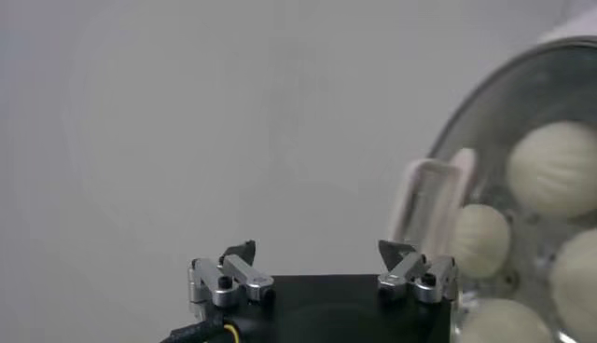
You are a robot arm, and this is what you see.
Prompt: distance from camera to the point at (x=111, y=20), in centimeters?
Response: roughly 54.3 centimeters

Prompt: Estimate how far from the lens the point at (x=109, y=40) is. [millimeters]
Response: roughly 545 millimeters

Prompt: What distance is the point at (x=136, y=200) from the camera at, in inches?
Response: roughly 22.0 inches

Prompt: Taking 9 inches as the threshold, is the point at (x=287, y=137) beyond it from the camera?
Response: yes

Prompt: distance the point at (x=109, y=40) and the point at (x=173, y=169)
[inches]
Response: roughly 10.0 inches

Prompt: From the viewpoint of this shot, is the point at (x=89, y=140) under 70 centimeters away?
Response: yes

